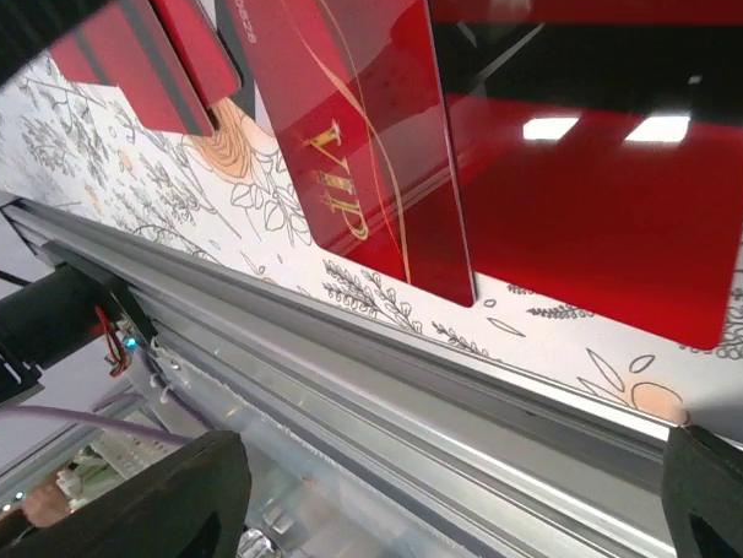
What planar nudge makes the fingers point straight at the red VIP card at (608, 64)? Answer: Right by 1.8cm and up by 6.6cm.
